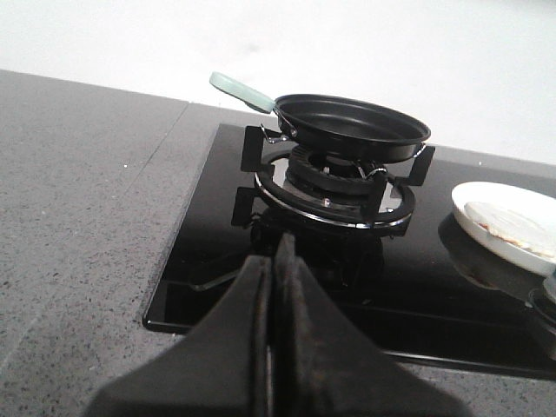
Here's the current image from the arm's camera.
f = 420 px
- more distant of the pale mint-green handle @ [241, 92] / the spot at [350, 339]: The pale mint-green handle @ [241, 92].
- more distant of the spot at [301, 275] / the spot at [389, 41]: The spot at [389, 41].
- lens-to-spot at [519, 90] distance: 0.717 m.
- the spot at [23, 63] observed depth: 0.685 m.
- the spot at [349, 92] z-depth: 0.712 m.
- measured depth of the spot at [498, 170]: 0.670 m.
